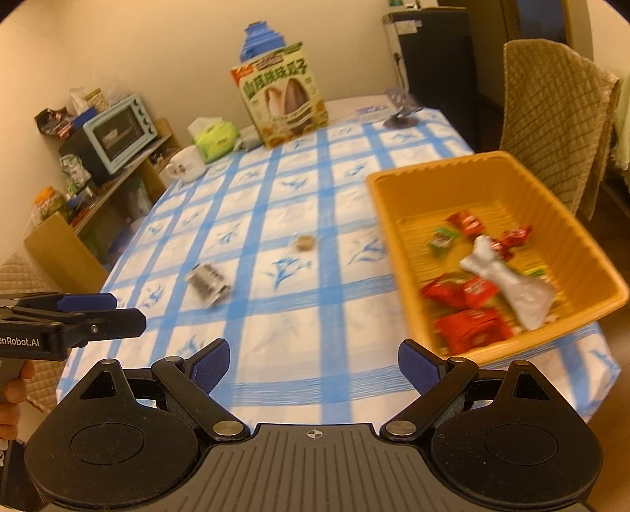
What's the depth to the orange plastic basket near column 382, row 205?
I'd say 316 mm.
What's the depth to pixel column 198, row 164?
I'd say 745 mm.
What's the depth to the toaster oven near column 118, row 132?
I'd say 1118 mm.
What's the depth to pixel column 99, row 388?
I'd say 65 mm.
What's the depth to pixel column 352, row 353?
I'd say 280 mm.
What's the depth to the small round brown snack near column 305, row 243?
I'd say 401 mm.
